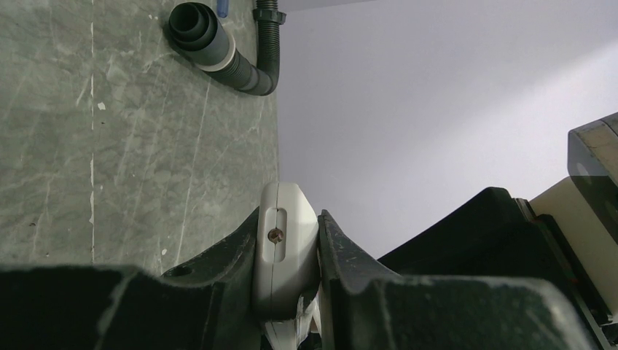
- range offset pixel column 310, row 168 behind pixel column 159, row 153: 0.539m
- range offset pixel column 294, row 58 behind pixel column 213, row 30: 0.549m
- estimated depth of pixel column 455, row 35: 0.821m
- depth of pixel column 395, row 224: 0.808m
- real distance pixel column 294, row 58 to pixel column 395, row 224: 0.524m
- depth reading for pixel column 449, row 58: 0.819m
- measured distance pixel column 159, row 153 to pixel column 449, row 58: 0.782m
